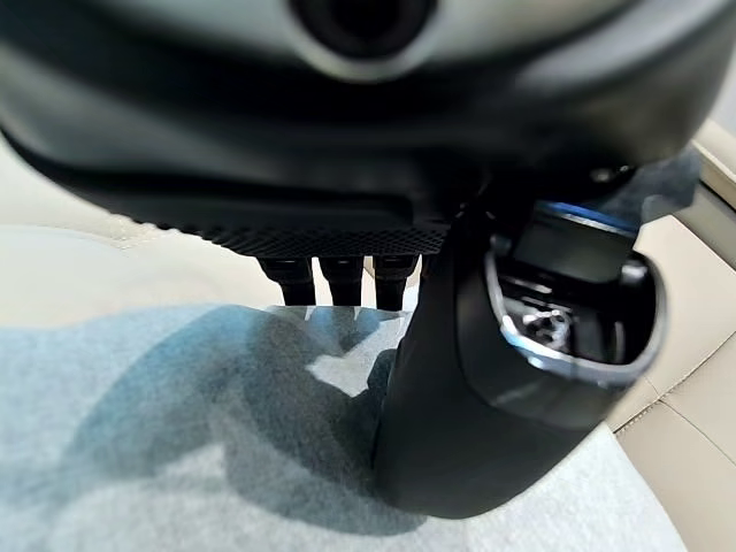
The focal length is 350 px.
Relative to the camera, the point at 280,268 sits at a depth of 11.9 cm.
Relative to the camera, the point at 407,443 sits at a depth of 7.6 cm.
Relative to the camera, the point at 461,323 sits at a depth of 6.1 cm.
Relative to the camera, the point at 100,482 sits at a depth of 8.2 cm.
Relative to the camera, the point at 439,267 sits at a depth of 6.8 cm.
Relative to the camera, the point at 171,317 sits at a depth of 11.6 cm.
